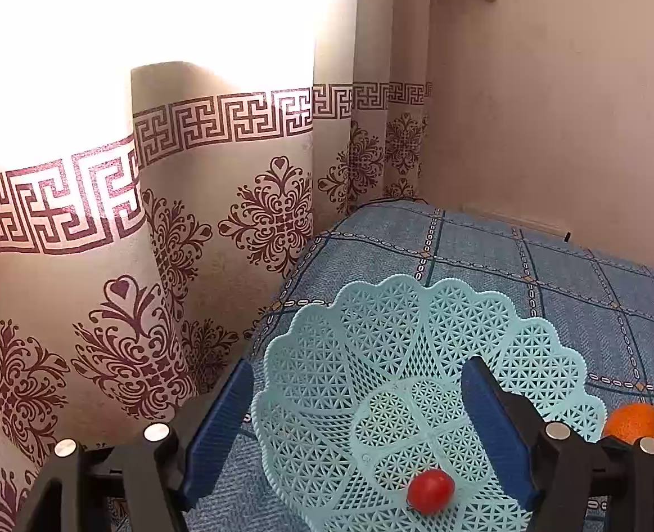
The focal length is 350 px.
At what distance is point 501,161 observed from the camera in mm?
1022

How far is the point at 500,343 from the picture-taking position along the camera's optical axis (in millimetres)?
242

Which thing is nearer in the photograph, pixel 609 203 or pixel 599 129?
pixel 599 129

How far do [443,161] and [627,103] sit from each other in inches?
28.04

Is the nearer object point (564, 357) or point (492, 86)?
point (564, 357)

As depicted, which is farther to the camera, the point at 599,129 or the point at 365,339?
the point at 599,129

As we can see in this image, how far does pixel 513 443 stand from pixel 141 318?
0.194 meters

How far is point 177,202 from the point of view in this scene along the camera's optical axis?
32.5cm

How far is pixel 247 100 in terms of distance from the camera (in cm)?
30.6

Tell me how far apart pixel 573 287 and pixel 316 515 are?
387 mm

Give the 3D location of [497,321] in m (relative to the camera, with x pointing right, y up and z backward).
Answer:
(0.134, -0.043, -0.247)

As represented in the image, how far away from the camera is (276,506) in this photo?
0.168 m

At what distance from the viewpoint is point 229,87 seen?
297 millimetres

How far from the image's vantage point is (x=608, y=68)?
688mm

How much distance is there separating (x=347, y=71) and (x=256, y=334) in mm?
365

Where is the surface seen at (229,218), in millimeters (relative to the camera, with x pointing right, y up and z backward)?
(-109, 53, -372)

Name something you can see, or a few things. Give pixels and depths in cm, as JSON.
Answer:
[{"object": "red tomato", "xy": [429, 490], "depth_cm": 15.7}]

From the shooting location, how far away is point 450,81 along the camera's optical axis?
96.5cm
